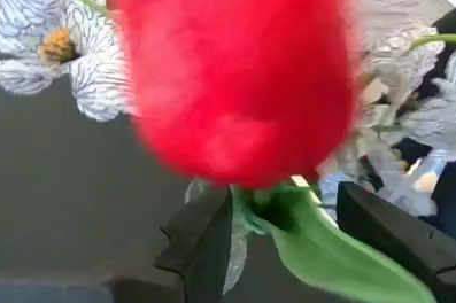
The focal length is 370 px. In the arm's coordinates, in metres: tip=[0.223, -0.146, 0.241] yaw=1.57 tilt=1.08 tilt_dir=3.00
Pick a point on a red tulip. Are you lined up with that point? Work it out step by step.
Red tulip: pixel (229, 53)
Spot straight below the gripper: (289, 201)
Gap right in the image ≈ -0.028 m
Gap up in the image ≈ 0.001 m
Image right, in the arm's axes = (cos(yaw), sin(yaw)) = (cos(1.57), sin(1.57)) = (0.001, 1.000)
Image up, in the arm's axes = (-sin(yaw), cos(yaw)) = (-1.000, 0.001)
Move = gap right × image right + gap up × image up = -0.028 × (0.001, 1.000) + 0.001 × (-1.000, 0.001) = (-0.001, -0.028) m
Goal = tip + move = (0.223, -0.146) + (-0.001, -0.028) = (0.222, -0.174) m
Length of the move = √((-0.001)² + (-0.028)²) = 0.028 m
Lined up (within 0.02 m)? 0.028 ≥ 0.02, so no
